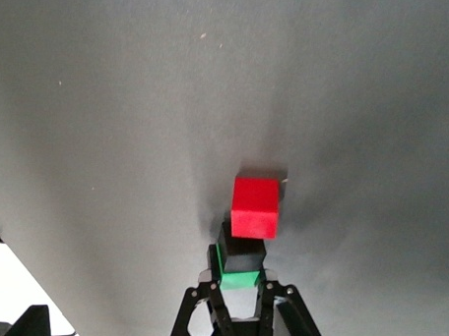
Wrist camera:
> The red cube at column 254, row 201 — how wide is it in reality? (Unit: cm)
Around 3.4 centimeters.
